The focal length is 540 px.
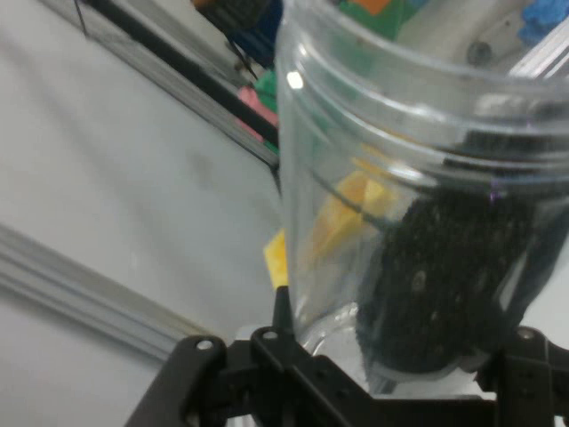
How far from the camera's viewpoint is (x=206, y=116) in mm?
2186

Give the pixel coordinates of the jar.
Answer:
(418, 205)

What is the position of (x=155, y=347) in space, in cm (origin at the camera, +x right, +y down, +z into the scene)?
(-21.3, 22.0, 88.7)

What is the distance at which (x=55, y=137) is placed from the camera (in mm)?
1247

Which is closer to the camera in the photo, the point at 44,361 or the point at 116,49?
the point at 44,361

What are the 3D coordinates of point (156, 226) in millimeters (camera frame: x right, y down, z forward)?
(-298, 30, 1256)

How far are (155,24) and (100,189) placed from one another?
2.304 meters

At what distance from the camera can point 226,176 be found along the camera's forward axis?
183.3 cm

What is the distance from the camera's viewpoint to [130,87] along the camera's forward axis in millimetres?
1845

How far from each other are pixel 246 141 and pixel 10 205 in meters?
1.407

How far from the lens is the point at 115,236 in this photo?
3.633 feet

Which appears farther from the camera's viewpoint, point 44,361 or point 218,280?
point 218,280

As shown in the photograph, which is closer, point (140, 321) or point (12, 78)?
point (140, 321)

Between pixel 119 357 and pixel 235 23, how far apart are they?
215.3 cm

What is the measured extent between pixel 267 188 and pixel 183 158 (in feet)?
1.476

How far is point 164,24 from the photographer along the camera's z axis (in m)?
3.342

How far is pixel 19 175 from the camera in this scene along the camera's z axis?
1038 millimetres

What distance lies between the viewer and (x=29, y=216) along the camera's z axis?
3.175 feet
